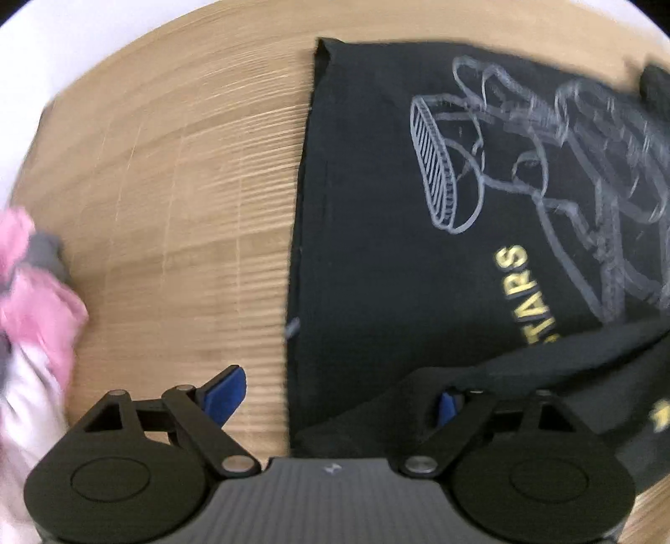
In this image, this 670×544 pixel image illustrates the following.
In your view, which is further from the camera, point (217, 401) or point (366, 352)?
point (366, 352)

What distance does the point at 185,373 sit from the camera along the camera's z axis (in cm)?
18.4

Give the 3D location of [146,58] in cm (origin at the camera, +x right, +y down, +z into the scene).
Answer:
(-26.2, -32.9, 28.6)

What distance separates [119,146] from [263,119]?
0.560 feet

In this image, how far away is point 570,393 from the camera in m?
0.128

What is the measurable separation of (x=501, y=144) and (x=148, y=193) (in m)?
0.282

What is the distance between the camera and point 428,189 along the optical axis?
0.612 feet

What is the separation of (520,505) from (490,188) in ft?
0.625

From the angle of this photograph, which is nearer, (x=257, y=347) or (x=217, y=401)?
(x=217, y=401)

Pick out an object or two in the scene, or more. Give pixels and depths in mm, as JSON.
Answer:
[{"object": "wooden table", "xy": [168, 188], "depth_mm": 219}, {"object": "black T-shirt", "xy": [377, 251], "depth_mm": 183}]

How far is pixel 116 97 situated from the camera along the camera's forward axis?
274 mm

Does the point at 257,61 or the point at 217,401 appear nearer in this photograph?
the point at 217,401

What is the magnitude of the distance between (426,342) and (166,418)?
135mm

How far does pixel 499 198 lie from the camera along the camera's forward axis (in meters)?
0.178

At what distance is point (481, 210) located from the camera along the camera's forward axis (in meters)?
0.179

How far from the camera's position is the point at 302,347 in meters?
0.177

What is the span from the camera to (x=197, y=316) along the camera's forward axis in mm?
191

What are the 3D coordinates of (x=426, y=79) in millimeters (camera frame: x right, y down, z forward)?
(77, -176, 206)
